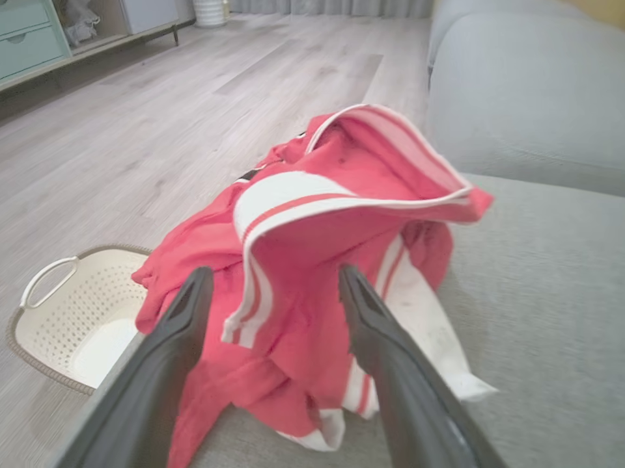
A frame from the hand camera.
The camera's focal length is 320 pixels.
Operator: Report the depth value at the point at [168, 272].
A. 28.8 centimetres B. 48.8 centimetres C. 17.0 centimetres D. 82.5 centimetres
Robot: C
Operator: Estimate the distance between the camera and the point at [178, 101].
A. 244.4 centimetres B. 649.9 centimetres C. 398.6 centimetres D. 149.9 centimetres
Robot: D
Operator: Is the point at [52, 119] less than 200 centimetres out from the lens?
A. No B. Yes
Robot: B
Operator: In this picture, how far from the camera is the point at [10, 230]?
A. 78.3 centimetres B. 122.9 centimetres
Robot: A
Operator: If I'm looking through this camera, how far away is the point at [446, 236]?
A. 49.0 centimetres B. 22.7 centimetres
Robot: B
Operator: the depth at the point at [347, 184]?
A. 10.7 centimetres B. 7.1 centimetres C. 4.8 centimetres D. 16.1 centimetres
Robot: D
